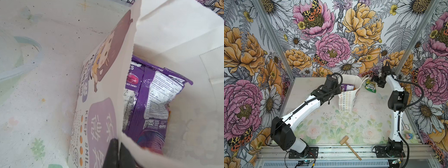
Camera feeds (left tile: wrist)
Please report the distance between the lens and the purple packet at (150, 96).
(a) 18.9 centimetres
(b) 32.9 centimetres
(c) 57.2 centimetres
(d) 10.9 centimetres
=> (a)
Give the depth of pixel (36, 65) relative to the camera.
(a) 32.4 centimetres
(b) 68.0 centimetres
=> (a)
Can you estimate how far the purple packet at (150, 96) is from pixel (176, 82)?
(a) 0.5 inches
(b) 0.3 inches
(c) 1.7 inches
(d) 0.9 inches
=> (c)
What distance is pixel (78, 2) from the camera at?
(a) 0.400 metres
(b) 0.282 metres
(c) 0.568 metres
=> (a)
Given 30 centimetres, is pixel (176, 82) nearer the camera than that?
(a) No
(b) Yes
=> (b)
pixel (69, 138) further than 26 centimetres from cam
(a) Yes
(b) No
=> (a)
